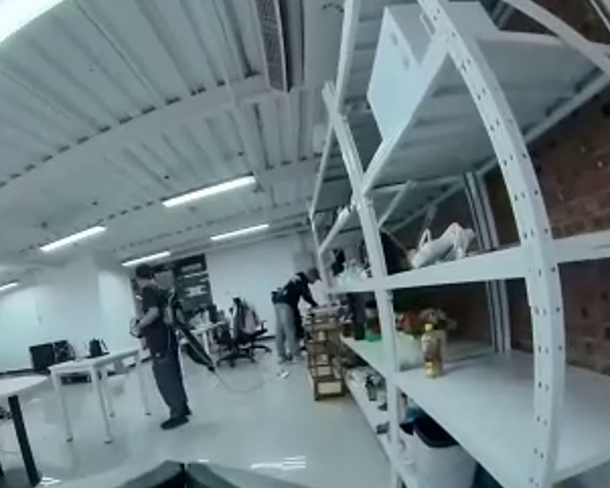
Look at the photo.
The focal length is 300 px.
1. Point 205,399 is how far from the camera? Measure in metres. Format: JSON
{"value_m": 3.04}
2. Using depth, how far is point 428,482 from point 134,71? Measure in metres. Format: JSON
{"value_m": 2.94}
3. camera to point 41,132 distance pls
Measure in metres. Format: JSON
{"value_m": 2.05}
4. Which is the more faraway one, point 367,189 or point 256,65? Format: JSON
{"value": "point 256,65"}
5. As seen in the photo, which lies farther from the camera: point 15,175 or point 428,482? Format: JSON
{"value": "point 15,175"}
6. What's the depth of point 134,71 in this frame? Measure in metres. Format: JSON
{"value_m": 2.01}
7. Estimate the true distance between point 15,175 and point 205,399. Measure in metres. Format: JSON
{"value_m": 3.39}
